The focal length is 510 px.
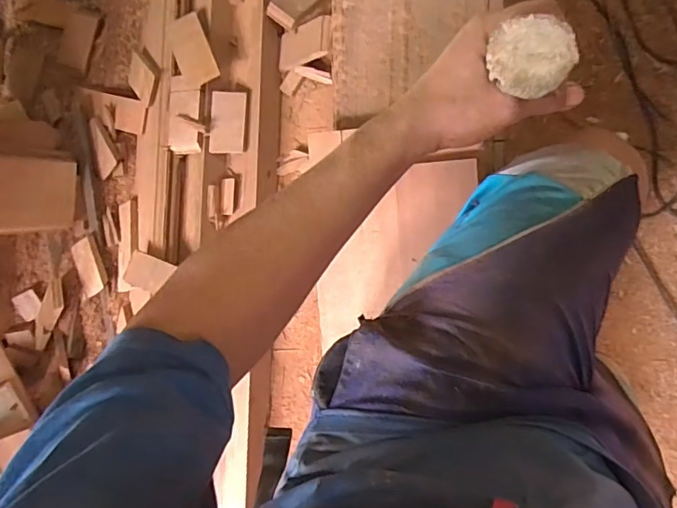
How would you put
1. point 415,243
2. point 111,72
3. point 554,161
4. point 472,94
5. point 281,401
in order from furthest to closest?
point 111,72, point 281,401, point 415,243, point 554,161, point 472,94

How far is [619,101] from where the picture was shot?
1199mm

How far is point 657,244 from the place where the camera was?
4.021ft

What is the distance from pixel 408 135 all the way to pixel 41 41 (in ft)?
2.40

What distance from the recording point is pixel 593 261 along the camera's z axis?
484 mm

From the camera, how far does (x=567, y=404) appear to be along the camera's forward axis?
0.46 m

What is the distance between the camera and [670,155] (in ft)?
3.99

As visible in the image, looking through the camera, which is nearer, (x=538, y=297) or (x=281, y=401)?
(x=538, y=297)

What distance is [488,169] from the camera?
576mm

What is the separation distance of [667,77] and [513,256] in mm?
1067

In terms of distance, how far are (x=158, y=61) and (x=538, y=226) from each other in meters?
0.55

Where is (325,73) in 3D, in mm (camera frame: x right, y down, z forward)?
(-17, -243, 690)

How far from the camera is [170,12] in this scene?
2.339ft

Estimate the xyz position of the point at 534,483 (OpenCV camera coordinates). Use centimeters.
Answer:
(14.0, 16.4, 36.7)

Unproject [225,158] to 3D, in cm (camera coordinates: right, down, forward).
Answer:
(-15.6, -13.2, 70.6)

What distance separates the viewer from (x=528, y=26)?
333 millimetres

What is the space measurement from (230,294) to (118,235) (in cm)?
52.0

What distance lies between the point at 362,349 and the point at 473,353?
97mm

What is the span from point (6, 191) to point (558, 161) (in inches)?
27.93

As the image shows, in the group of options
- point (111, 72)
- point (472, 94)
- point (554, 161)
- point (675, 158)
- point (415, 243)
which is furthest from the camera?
point (675, 158)

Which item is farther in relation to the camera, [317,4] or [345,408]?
[317,4]

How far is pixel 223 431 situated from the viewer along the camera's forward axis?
0.32 meters

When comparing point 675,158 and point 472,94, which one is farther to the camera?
point 675,158
